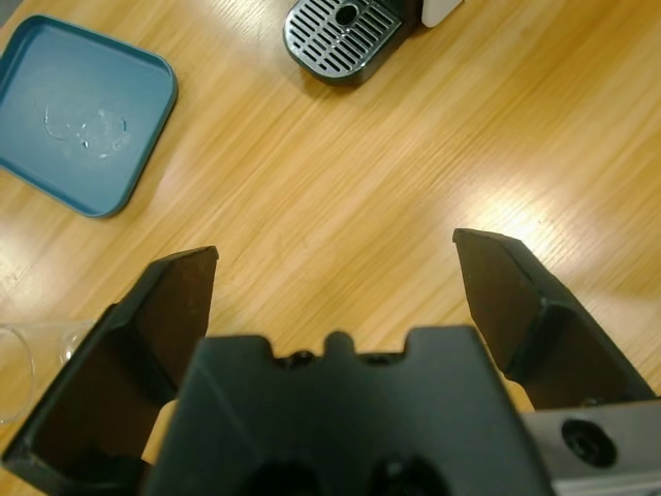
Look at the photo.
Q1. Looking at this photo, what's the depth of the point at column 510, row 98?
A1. 25.0cm.

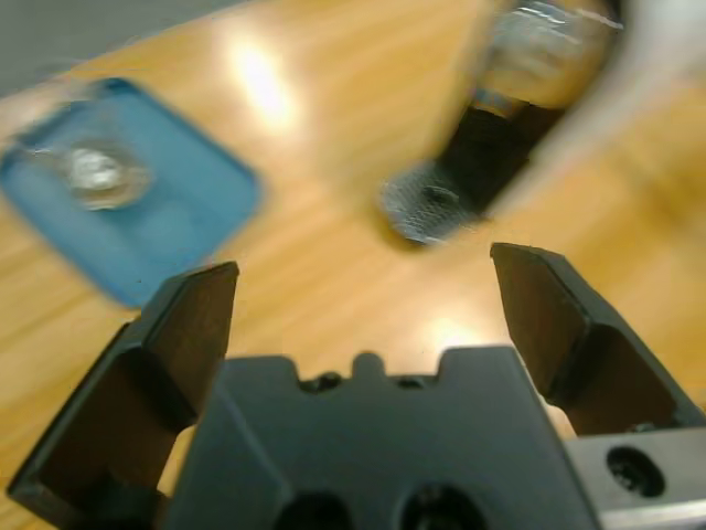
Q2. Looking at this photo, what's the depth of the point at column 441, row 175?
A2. 32.7cm.

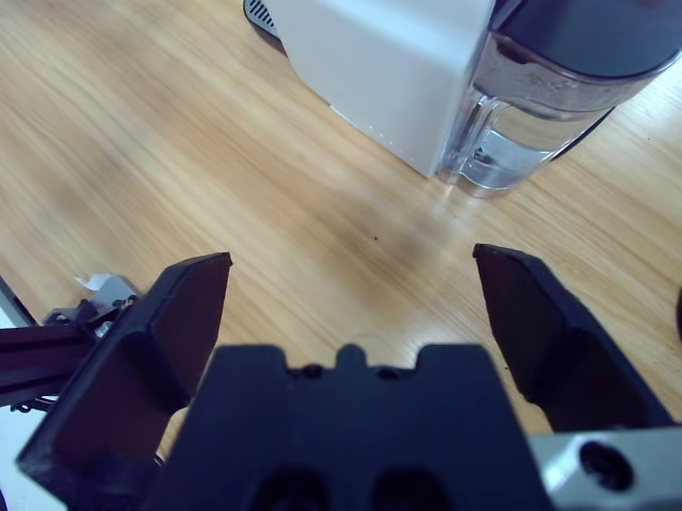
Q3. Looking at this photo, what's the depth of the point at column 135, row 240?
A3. 33.0cm.

